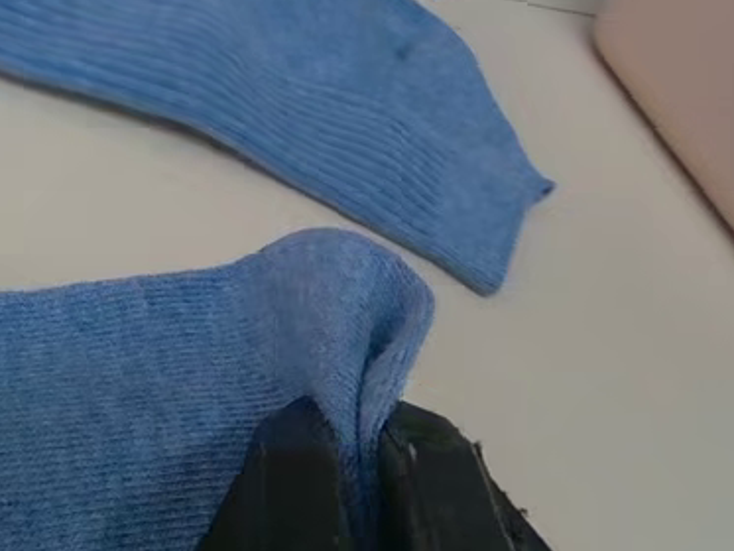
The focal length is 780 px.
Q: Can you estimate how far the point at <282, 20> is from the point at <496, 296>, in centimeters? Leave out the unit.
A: 8.4
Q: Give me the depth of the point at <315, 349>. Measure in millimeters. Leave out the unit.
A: 99
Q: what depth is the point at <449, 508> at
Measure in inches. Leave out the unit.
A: 2.7
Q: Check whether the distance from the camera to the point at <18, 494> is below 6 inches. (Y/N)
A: Y.
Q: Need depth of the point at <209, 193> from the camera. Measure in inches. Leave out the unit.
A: 6.0
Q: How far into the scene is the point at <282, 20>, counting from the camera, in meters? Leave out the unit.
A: 0.191
